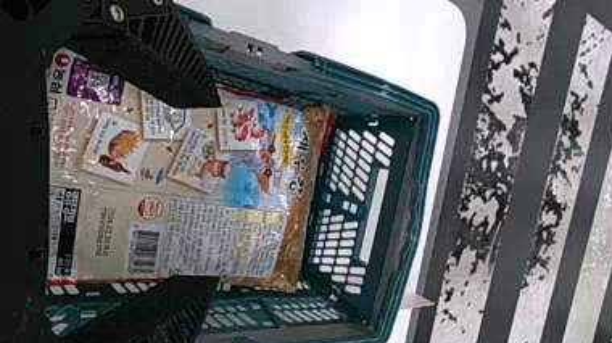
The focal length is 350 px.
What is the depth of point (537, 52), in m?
1.788
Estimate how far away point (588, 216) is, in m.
2.431
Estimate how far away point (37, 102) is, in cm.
12.6
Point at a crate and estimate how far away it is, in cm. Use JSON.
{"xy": [266, 327], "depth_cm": 26.6}
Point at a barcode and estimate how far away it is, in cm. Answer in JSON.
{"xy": [145, 239], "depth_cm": 24.9}
